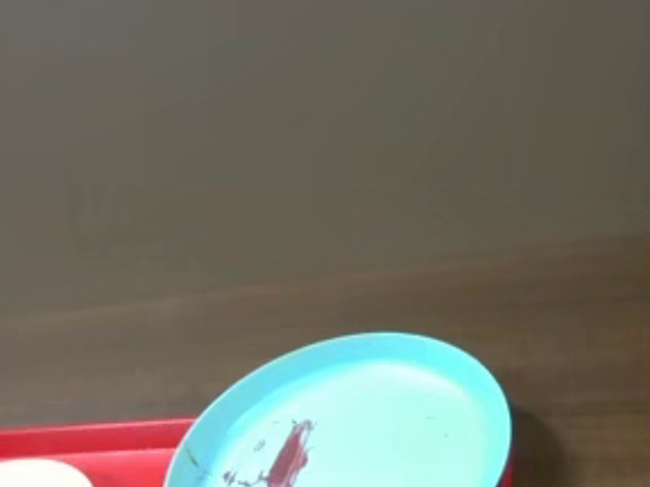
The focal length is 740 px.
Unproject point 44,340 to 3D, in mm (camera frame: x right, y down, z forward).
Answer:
(-264, 93, 695)

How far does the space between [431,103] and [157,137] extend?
239mm

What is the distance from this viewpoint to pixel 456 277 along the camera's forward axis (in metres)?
0.589

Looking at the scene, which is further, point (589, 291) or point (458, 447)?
point (589, 291)

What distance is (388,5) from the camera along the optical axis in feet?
1.822

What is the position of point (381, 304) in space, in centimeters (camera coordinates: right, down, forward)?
(4.5, 4.9, 58.0)

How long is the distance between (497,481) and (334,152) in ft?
1.157

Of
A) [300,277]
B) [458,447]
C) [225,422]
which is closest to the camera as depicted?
[458,447]

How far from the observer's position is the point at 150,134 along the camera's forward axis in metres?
0.649

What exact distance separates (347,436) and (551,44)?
0.323 m

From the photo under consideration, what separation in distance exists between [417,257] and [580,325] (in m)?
0.186

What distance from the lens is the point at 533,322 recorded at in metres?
0.494

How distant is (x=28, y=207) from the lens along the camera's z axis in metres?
0.714

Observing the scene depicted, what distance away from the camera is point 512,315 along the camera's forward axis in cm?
51.0

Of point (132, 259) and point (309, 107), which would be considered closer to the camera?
point (309, 107)

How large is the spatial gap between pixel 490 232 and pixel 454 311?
0.324 ft

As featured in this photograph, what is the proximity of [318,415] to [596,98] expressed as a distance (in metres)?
0.316

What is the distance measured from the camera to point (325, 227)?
0.645 m

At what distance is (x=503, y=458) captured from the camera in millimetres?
328

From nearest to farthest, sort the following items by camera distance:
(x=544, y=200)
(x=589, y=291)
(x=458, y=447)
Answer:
1. (x=458, y=447)
2. (x=589, y=291)
3. (x=544, y=200)

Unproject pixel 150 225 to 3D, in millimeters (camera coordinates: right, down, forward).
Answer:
(-160, -16, 688)

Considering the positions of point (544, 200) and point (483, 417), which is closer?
point (483, 417)

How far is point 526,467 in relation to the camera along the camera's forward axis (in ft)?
1.195
